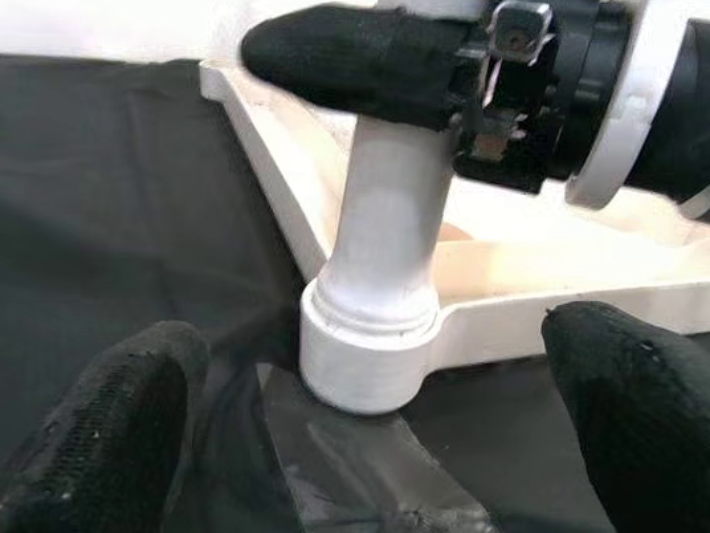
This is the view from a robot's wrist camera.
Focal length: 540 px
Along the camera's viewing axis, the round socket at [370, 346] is 7 in out.
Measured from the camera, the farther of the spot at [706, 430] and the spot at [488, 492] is the spot at [488, 492].
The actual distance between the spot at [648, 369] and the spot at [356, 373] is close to 5 in.
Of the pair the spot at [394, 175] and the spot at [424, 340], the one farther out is the spot at [424, 340].
